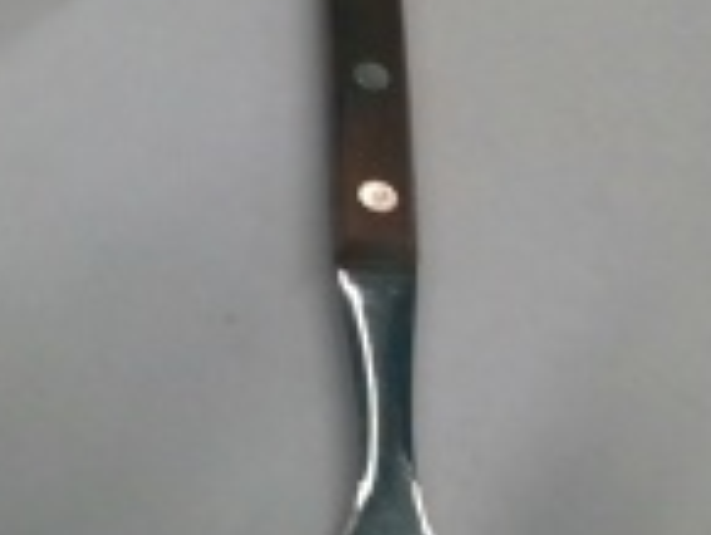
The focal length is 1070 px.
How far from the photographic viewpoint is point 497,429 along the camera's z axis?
0.158 meters

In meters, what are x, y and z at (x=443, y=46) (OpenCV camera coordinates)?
(0.017, -0.043, 0.206)

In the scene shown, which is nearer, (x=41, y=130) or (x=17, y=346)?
(x=17, y=346)

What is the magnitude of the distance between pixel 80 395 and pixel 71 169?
43 mm

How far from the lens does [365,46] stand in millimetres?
189

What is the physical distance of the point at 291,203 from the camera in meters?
0.178

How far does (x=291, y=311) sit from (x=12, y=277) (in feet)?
0.143

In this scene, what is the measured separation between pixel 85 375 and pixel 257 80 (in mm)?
67

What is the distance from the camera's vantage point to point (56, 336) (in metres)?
0.157

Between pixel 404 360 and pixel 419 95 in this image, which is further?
pixel 419 95

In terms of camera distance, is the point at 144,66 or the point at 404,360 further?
the point at 144,66

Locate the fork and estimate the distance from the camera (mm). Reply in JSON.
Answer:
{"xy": [375, 375], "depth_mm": 157}

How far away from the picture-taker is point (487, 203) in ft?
0.603

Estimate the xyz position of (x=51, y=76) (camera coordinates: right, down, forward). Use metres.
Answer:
(-0.055, -0.034, 0.188)

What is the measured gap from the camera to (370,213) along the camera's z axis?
167 mm

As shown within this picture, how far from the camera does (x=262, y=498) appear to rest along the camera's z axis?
0.484ft

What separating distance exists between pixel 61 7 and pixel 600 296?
112 mm

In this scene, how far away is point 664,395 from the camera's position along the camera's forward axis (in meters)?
0.166
